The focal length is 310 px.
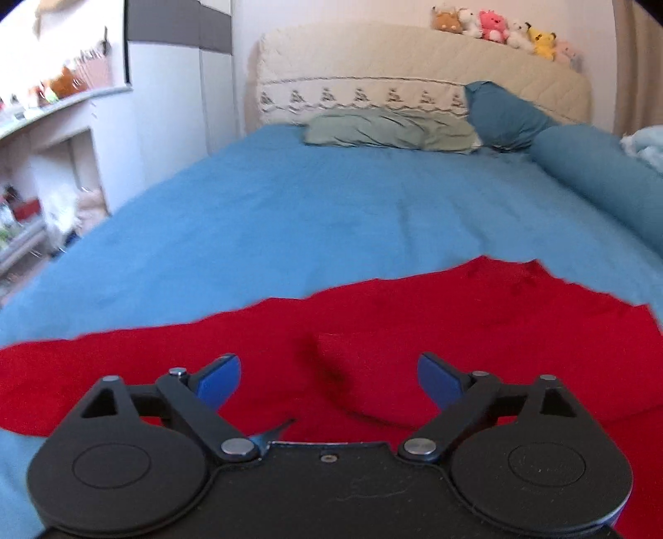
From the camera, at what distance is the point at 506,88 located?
107.9 cm

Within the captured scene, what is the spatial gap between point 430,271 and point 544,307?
0.139m

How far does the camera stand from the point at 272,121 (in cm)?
134.2

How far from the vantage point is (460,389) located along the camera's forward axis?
10.1 centimetres

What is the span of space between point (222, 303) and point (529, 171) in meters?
0.983

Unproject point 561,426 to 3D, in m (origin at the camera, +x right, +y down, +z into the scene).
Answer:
(0.060, 0.036, 0.057)

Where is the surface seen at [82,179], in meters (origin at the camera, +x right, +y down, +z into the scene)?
(-0.888, -0.392, 0.789)

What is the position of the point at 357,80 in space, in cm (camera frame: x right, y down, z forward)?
(13.0, -97.1, 119.6)

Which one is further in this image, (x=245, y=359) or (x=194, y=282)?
(x=194, y=282)

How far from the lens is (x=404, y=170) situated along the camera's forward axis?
2.329ft

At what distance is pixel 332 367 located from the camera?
22.4cm

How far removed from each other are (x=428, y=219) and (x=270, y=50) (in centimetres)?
135.8

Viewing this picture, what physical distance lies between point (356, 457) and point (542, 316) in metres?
0.292

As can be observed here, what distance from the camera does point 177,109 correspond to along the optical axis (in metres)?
0.908

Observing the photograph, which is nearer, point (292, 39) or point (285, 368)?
point (285, 368)

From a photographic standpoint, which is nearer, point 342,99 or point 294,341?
point 294,341

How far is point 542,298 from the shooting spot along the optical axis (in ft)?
0.934

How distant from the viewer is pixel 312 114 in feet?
4.266

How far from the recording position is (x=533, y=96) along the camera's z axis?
1062 mm

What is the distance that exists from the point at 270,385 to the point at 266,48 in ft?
5.270

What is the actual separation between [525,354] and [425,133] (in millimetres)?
959

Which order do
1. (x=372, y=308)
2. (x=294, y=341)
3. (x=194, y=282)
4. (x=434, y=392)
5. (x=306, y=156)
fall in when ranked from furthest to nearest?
(x=306, y=156), (x=194, y=282), (x=372, y=308), (x=294, y=341), (x=434, y=392)

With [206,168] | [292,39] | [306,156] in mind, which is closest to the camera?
[206,168]
